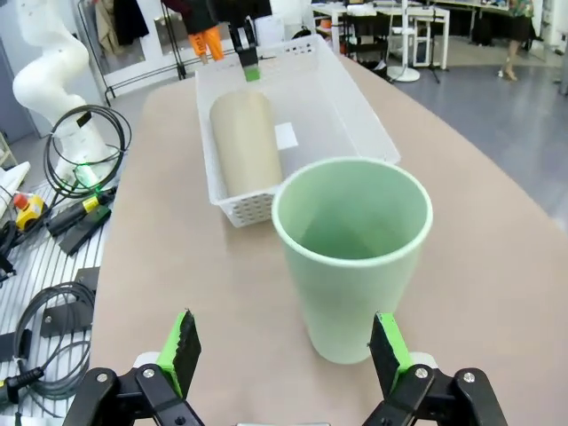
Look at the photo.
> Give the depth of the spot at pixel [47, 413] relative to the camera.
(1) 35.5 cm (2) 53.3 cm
1
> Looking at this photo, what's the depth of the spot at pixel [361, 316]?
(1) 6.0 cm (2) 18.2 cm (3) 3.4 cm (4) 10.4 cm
2
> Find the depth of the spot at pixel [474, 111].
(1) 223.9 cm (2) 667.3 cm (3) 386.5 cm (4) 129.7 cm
1
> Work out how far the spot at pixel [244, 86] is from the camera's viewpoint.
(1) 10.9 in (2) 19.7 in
2
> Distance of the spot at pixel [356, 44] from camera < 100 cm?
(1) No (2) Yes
1
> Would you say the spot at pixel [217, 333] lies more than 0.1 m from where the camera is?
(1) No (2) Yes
2
